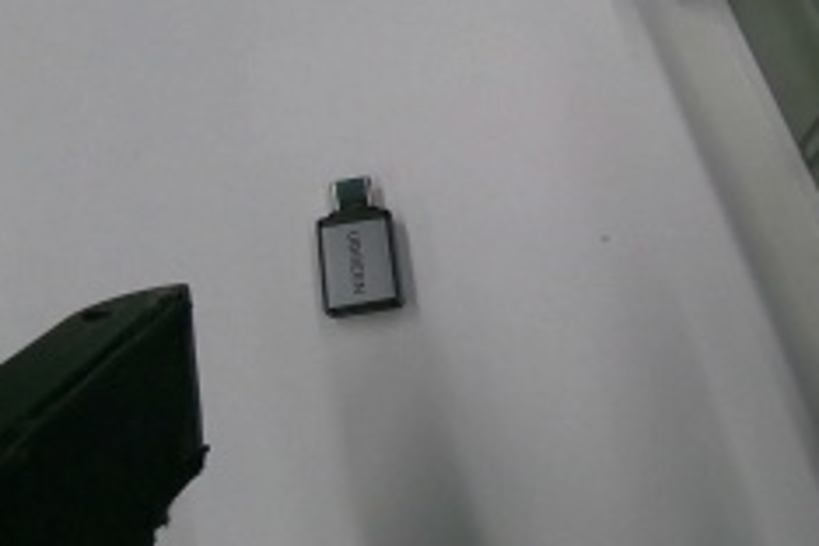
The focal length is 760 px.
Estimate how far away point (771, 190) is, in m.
0.152
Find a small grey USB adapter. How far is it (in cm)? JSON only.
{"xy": [355, 271], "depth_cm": 14.1}
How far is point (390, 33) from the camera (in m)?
0.166
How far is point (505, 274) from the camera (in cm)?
14.7
